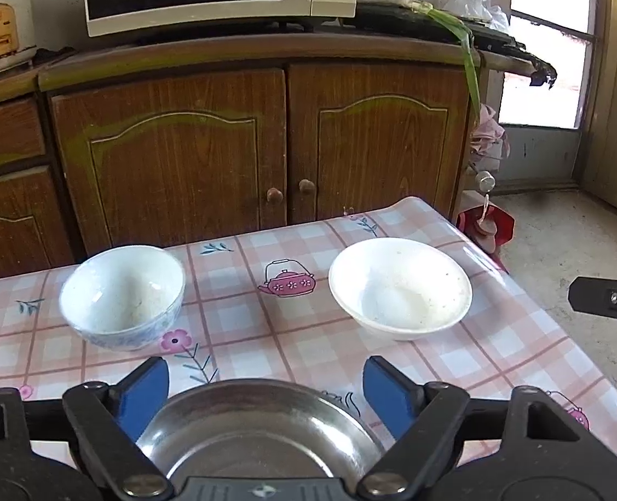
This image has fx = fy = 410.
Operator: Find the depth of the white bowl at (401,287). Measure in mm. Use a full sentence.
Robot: The white bowl at (401,287) is at a depth of 467 mm.
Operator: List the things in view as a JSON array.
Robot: ["white bowl with blue pattern", "plain white bowl", "shiny metal basin", "checked tablecloth", "table", "wooden cabinet", "green leafy stalks", "door with glass", "red object on the floor", "black gripper with blue pads"]
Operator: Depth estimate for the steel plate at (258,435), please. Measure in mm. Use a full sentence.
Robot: From the lens, the steel plate at (258,435) is about 302 mm away.
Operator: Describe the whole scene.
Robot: A table with a pink and white checked cloth holds two white bowls and a round metal dish, with a black gripper in the foreground. Behind it stands a brown wooden cabinet with green stalks lying on top. Light comes in through a glazed door on the right.
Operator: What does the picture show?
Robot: A gripper is held over a table with two light bowls and a shiny metal dish, in front of a wooden cabinet.
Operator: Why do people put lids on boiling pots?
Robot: A lid traps heat, so the water boils faster and uses less energy.
